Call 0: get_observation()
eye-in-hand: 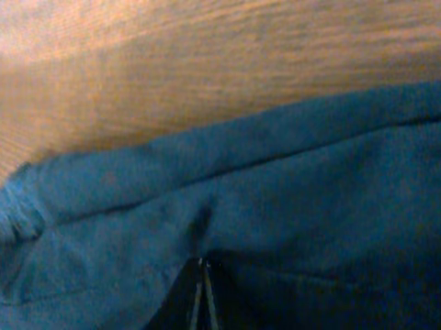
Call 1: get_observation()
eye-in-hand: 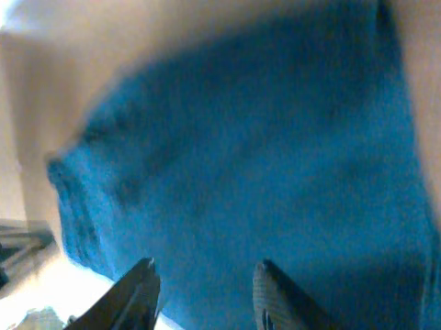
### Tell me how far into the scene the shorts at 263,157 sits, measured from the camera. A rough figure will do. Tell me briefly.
I'd estimate 233 millimeters.

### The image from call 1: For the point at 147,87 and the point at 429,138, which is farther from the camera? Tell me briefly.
The point at 147,87 is further away.

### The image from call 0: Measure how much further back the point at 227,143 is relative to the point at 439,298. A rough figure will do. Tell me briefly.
The point at 227,143 is 32 millimeters farther back.

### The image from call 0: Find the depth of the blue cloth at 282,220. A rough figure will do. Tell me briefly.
It's 84 millimeters away.

